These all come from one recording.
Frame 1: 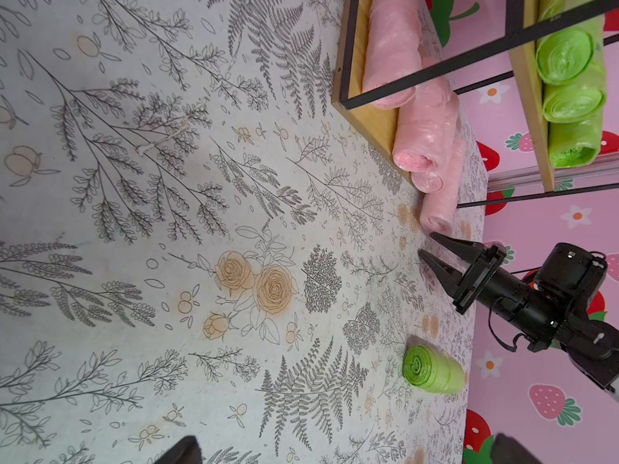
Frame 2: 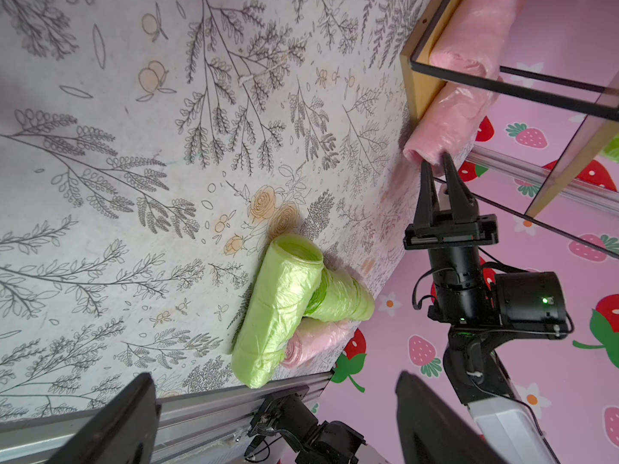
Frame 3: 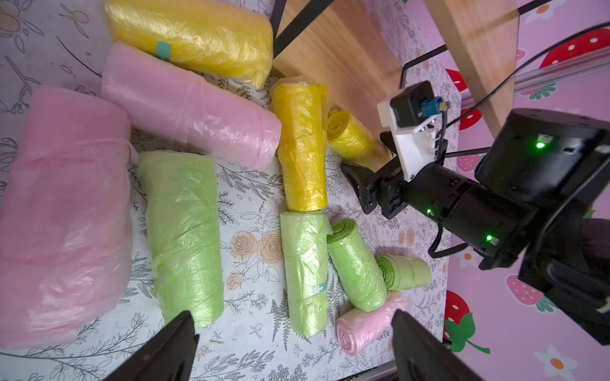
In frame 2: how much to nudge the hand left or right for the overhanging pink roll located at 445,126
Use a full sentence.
The TCP must translate sideways to align with the overhanging pink roll located at 445,126, by 0.199 metres to the right.
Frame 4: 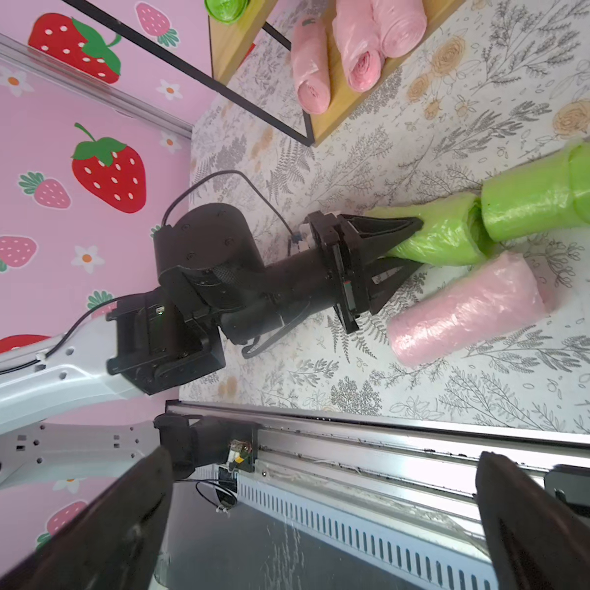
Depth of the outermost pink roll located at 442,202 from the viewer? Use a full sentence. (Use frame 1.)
The depth at the outermost pink roll located at 442,202 is 0.452 metres.
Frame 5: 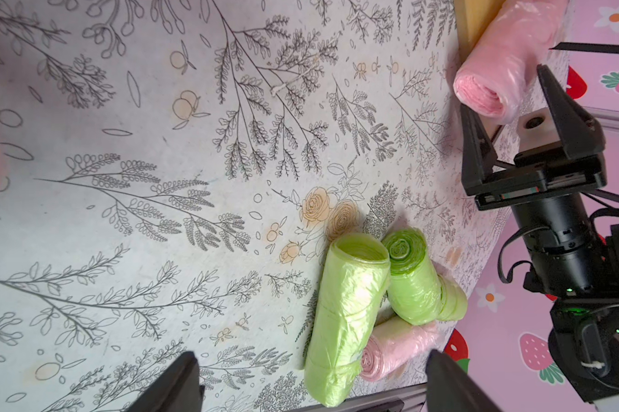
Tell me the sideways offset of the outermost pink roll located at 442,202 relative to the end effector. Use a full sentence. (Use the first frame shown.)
Laterally, the outermost pink roll located at 442,202 lies away from the gripper tips by 0.130 metres to the right.
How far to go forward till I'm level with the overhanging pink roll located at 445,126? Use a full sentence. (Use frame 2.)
Along the gripper's pointing direction, the overhanging pink roll located at 445,126 lies ahead of the fingertips by 0.296 metres.
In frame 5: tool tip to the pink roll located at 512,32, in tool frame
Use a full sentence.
Reaching the pink roll located at 512,32 means the fingers travel 0.172 metres to the right, 0.081 metres up and 0.239 metres forward.
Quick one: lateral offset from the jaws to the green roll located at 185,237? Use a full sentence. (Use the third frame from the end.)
The off-center distance of the green roll located at 185,237 from the gripper centerline is 0.089 metres to the left.
